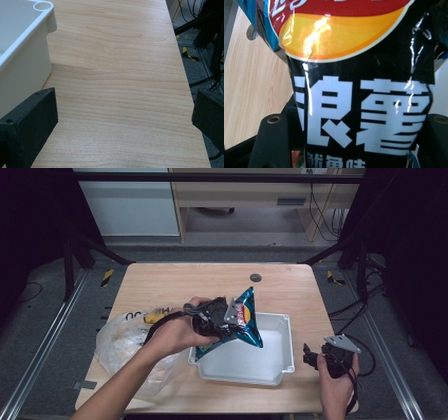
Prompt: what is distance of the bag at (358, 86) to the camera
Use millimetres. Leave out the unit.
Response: 62

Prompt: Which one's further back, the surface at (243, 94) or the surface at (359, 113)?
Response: surface at (243, 94)

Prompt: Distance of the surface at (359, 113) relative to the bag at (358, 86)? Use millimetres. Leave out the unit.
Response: 11

